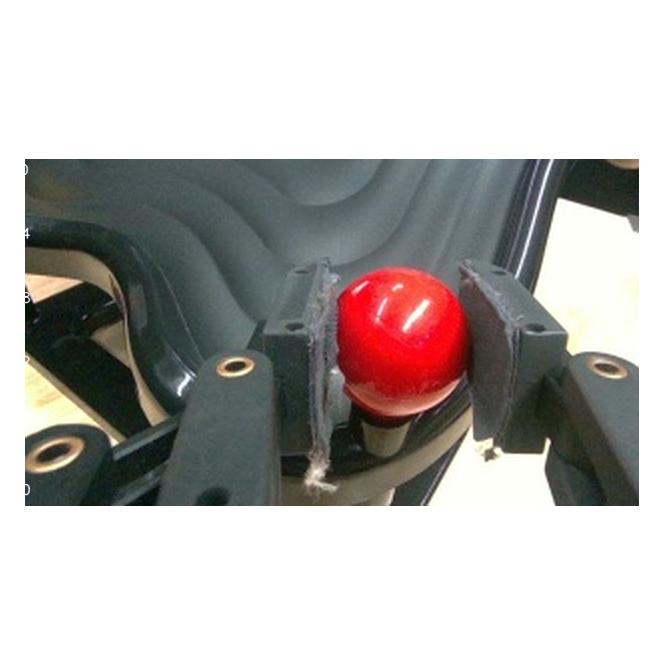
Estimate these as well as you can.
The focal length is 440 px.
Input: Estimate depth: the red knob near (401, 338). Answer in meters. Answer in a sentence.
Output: Along the camera's viewing axis, the red knob near (401, 338) is 0.090 meters out.
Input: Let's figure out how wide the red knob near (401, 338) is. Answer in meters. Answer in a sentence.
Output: The width across the red knob near (401, 338) works out to 0.028 meters.
